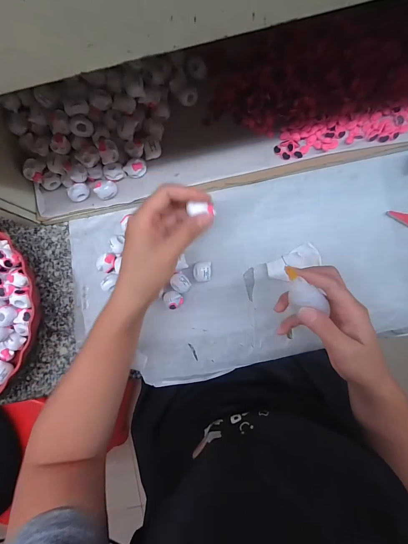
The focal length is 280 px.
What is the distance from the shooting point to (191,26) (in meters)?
0.135

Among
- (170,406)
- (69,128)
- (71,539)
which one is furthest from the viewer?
(170,406)

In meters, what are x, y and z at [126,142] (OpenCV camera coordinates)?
(-0.095, -0.157, 0.334)

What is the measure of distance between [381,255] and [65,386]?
0.379 metres

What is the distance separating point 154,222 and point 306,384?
340mm

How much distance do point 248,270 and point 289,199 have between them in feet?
0.336

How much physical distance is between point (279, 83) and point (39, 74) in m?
0.283

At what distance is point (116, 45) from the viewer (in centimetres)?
13.7

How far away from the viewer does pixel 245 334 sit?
340mm

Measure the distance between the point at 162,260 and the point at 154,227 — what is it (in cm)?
3.0

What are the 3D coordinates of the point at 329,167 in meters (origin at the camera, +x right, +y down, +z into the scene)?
(0.160, -0.133, 0.351)

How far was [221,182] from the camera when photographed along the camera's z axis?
1.124 ft

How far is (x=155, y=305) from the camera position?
342 millimetres

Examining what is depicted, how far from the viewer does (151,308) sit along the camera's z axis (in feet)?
1.127

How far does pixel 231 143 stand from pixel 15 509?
1.457ft

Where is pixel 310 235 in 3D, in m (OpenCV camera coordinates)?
(0.131, -0.044, 0.338)

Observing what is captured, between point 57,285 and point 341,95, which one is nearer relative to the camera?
point 341,95

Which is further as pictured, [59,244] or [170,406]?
[170,406]

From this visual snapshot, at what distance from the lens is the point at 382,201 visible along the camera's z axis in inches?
13.41

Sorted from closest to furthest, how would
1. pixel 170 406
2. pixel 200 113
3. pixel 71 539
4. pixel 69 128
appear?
pixel 71 539 → pixel 69 128 → pixel 200 113 → pixel 170 406

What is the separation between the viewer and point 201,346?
0.344 metres

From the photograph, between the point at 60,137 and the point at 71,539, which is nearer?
the point at 71,539

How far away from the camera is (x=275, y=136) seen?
33.9cm
